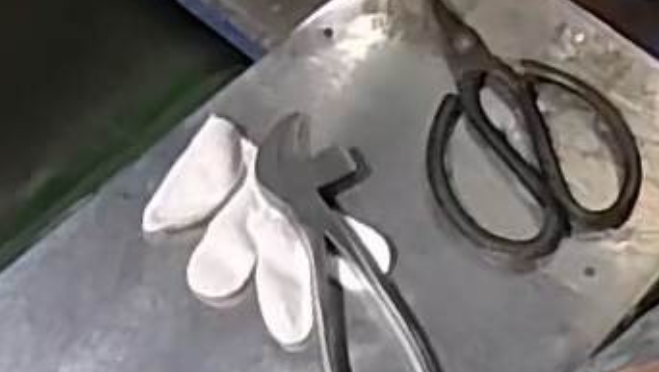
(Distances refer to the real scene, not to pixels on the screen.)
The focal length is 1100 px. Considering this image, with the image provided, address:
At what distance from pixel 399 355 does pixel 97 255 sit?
14.8cm

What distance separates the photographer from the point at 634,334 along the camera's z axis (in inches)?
18.88

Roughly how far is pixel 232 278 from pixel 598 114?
19.6 cm

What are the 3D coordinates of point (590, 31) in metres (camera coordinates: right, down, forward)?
(0.137, -0.081, 0.567)

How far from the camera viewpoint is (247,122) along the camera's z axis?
550 mm

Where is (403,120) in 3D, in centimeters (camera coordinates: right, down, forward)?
(3.7, -3.3, 55.2)

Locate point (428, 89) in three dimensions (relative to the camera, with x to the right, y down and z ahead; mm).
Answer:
(51, -49, 559)

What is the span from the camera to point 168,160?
21.43 inches

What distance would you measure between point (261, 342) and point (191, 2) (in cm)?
20.9

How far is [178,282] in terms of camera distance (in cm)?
52.6

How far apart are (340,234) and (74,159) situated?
0.15 m

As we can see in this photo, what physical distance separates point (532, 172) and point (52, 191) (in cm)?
23.8

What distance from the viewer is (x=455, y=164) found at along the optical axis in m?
0.54

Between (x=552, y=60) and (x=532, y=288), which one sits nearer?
(x=532, y=288)

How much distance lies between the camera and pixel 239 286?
52.0 cm

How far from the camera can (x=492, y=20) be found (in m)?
0.58

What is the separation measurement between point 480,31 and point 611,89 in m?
0.08

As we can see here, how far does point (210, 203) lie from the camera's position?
533 millimetres

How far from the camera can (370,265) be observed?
514 mm
